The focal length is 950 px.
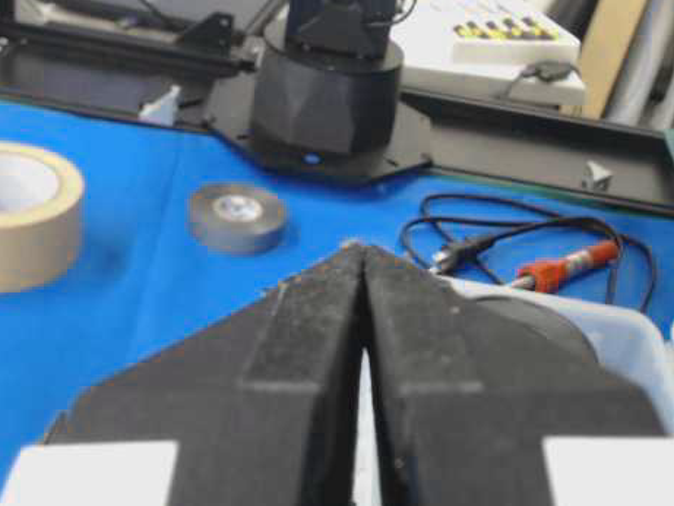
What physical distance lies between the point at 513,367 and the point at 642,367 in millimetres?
419

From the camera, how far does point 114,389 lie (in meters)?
0.100

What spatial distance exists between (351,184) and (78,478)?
0.662 metres

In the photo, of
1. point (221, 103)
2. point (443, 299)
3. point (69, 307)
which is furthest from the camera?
point (221, 103)

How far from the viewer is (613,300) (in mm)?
655

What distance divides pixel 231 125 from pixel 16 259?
258 millimetres

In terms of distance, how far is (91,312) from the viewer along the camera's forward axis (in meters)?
0.582

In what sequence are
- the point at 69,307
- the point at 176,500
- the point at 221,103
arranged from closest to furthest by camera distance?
the point at 176,500, the point at 69,307, the point at 221,103

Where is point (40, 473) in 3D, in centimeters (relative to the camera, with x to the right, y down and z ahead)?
(-2.6, 1.9, 8.3)

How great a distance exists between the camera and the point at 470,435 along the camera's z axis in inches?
3.50

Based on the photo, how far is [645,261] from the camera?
0.708 m

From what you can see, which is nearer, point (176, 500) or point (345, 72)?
point (176, 500)

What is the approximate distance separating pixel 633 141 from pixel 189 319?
496 mm

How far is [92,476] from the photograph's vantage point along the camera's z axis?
83 millimetres

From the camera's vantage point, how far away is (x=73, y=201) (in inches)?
23.65

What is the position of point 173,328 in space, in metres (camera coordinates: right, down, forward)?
(-0.098, 0.045, 0.575)

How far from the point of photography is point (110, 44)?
927mm

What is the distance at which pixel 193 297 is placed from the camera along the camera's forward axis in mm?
603

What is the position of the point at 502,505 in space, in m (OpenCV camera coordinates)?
(0.014, 0.021, 0.080)

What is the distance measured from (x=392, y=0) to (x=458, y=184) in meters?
0.165

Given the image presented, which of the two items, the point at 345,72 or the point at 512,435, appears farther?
the point at 345,72

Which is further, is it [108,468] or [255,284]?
[255,284]
